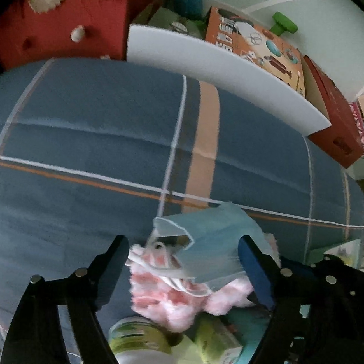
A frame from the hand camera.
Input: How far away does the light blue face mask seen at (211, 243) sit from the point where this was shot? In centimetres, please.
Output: 11.1 centimetres
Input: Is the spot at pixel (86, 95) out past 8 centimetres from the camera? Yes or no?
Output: Yes
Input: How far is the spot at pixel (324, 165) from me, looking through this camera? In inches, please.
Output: 10.5 inches
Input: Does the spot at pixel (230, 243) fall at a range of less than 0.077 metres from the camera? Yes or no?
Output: No
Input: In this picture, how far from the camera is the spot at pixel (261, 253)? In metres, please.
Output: 0.087 metres
